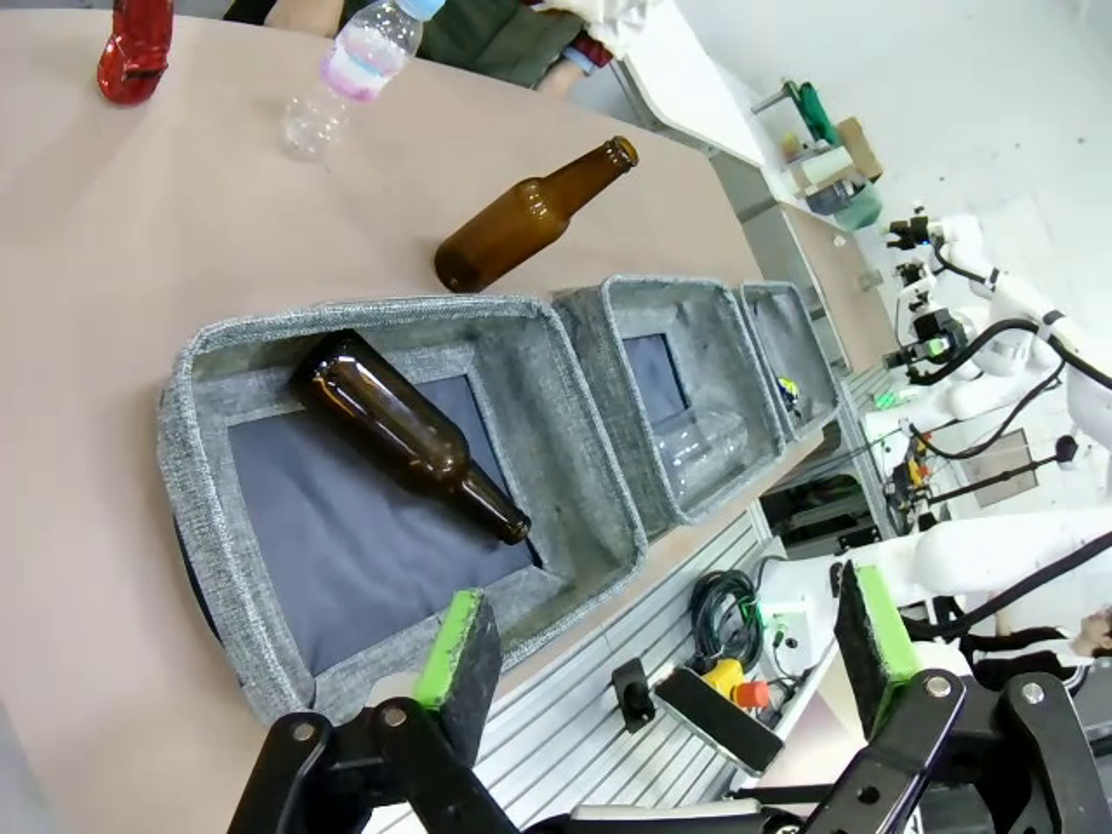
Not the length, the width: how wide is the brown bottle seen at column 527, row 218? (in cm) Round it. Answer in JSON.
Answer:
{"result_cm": 5}
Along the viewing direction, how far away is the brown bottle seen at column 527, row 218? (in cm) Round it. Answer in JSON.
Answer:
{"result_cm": 45}
